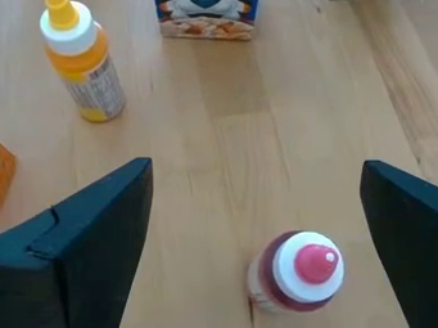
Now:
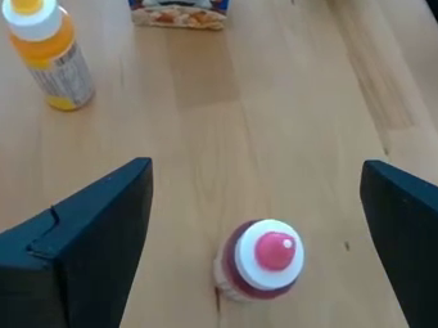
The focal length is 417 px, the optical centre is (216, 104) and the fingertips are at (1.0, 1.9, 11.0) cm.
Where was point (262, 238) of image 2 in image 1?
[302, 250]
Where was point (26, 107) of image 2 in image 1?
[60, 119]
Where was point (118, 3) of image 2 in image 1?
[147, 15]
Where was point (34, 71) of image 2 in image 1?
[68, 84]
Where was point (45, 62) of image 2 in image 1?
[80, 75]
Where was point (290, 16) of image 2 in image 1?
[317, 24]
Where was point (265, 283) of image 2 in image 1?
[304, 296]
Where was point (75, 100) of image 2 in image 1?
[106, 112]
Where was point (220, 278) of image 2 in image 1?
[255, 289]
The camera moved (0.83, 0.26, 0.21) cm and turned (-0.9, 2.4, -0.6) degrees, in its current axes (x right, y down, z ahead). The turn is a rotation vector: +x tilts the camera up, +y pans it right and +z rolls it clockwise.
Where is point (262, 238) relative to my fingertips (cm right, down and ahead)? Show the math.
Same point in image 1: (302, 250)
Lens distortion: small
Corrected for the turn = (302, 250) rotated by (0.9, -2.4, 0.6) degrees = (282, 242)
Parallax in x = 282 - 262 = 20 px
Pixels from centre = 282 - 216 = 66 px
Depth = (focal length * move right - pixels from centre * move ahead) / parallax = (417 * 0.83 - 66 * 0.21) / 20 = (346.11 - 13.86) / 20 = 332.25 / 20 = 16.6 cm
Right of the camera = (x - centre x) * depth / focal length = (262 - 216) * 16.6 / 417 = 1.8 cm
Down from the camera = (y - centre y) * depth / focal length = (238 - 104) * 16.6 / 417 = 5.3 cm
From the fingertips = (right, down, depth) - fingertips = (1.8, 5.3, 16.6) - (1.0, 1.9, 11.0) = (0.8, 3.4, 5.6) cm
Between the fingers? no
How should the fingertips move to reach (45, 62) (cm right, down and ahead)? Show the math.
Same point in image 1: (80, 75)
Lens distortion: small
Corrected for the turn = (80, 75) rotated by (0.9, -2.4, 0.6) degrees = (61, 66)
Parallax in x = 61 - 45 = 16 px
Pixels from centre = 61 - 216 = -155 px
Depth = (focal length * move right - pixels from centre * move ahead) / parallax = (417 * 0.83 - (-155) * 0.21) / 16 = (346.11 - (-32.55)) / 16 = 378.66 / 16 = 23.7 cm
Right of the camera = (x - centre x) * depth / focal length = (45 - 216) * 23.7 / 417 = -9.7 cm
Down from the camera = (y - centre y) * depth / focal length = (62 - 104) * 23.7 / 417 = -2.4 cm
From the fingertips = (right, down, depth) - fingertips = (-9.7, -2.4, 23.7) - (1.0, 1.9, 11.0) = (-10.7, -4.3, 12.7) cm
Between the fingers? no
